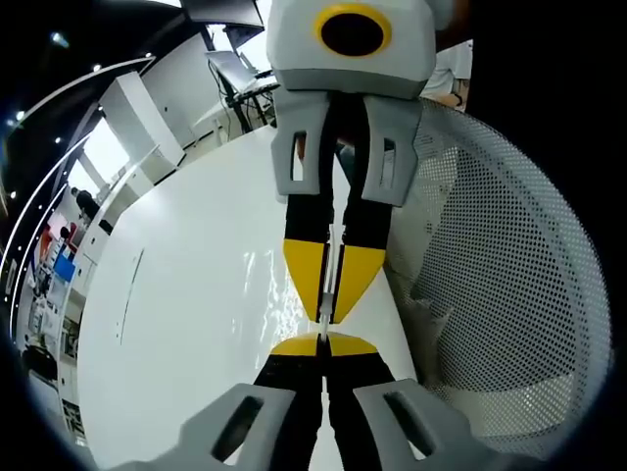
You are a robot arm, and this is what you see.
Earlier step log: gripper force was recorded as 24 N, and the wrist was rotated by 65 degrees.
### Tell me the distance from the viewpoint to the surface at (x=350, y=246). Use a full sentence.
The camera's distance to the surface at (x=350, y=246) comes out to 0.13 metres.

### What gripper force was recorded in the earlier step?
24 N

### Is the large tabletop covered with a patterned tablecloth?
No, it is bare.

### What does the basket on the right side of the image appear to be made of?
The basket appears to be made of perforated mesh, likely metal.

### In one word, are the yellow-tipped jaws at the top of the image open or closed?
Closed

